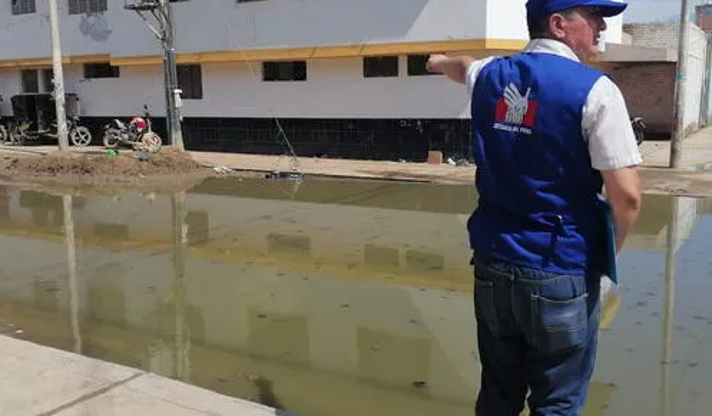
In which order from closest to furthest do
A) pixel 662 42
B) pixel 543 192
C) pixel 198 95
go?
pixel 543 192 < pixel 198 95 < pixel 662 42

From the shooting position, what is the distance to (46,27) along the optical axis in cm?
2232

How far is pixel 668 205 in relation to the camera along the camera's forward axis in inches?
411

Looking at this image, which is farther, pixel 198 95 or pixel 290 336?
pixel 198 95

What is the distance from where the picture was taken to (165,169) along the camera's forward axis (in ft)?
48.1

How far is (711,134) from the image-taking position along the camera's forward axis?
85.9ft

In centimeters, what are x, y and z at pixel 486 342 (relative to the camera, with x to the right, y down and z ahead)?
(47, 49, 265)

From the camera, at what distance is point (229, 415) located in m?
3.48

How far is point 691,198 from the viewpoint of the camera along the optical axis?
436 inches

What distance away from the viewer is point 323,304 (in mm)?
5847

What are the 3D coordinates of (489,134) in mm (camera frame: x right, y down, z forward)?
(454, -252, 2490)

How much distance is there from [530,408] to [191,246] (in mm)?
5995

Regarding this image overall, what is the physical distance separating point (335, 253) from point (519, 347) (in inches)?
205

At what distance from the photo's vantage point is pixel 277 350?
4811 millimetres

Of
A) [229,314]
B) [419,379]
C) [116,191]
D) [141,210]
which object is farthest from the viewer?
[116,191]

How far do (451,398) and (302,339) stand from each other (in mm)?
1322

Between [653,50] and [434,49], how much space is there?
802 cm

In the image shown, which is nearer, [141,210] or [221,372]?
[221,372]

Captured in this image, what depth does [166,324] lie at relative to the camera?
536 centimetres

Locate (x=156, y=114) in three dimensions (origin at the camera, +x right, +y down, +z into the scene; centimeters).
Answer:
(-561, -264, 2047)

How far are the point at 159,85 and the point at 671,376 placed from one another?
18.2m

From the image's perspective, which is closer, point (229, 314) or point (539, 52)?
point (539, 52)

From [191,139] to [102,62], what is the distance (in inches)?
157
